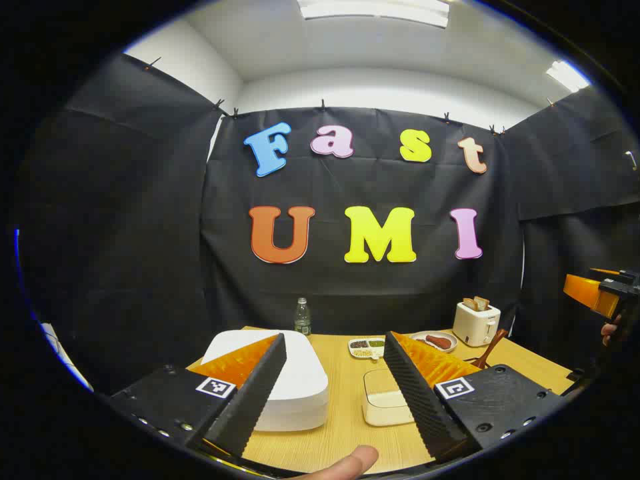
farther from camera: point 340,252 than the rice box at 385,400? Reply YES or NO. YES
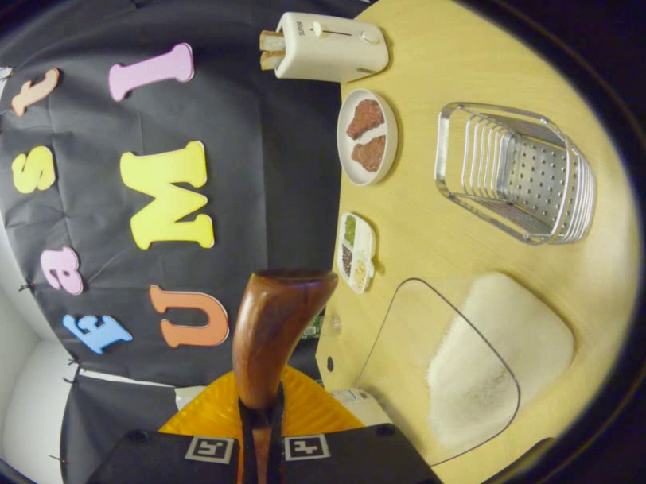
farther from camera: the wooden spoon at 271,330 than the small sectioned dish at 356,250? Reply YES or NO. NO
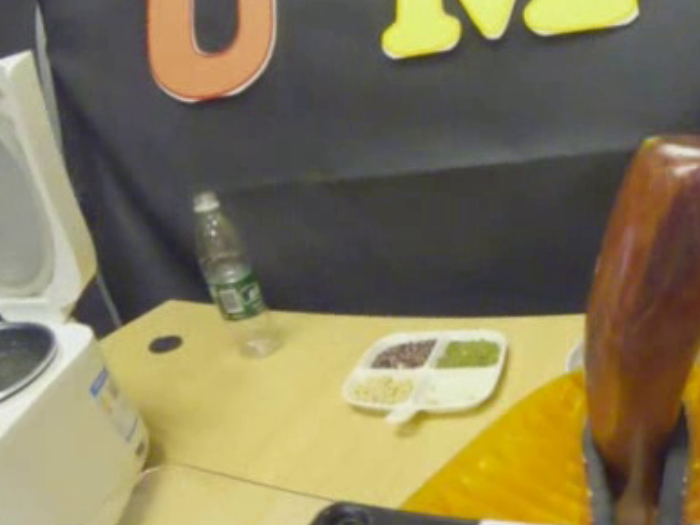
farther from camera: point 290,180 than the wooden spoon at 670,295? Reply YES or NO. YES
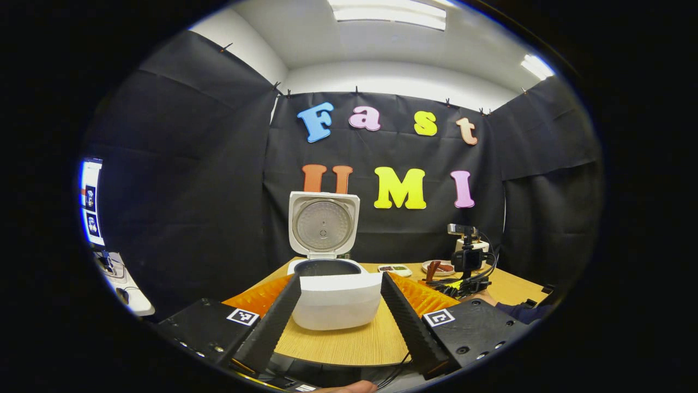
farther from camera: point 334,67 than the rice cooker at 335,300? Reply YES or NO. YES
